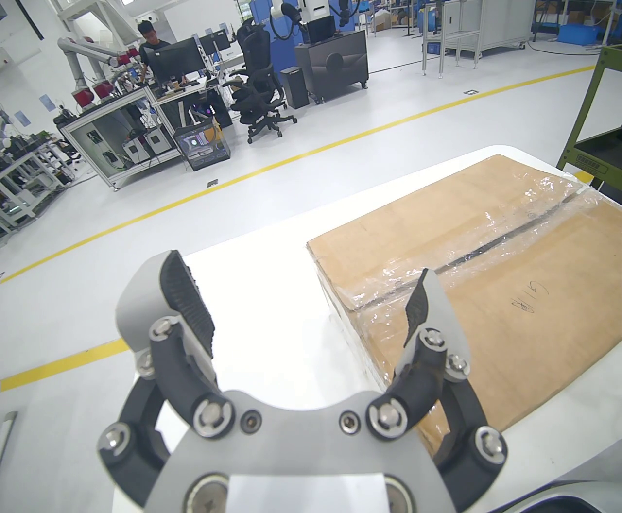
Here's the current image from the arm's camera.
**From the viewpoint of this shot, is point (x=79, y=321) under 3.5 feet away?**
no

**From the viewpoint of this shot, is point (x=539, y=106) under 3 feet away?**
no

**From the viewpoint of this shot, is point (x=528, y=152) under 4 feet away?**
no

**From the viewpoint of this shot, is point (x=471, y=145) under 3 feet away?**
no

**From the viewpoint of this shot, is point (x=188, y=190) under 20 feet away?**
yes

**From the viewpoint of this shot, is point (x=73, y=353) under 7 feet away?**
yes

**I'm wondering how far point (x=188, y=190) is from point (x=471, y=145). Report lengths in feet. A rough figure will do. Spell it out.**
eight feet

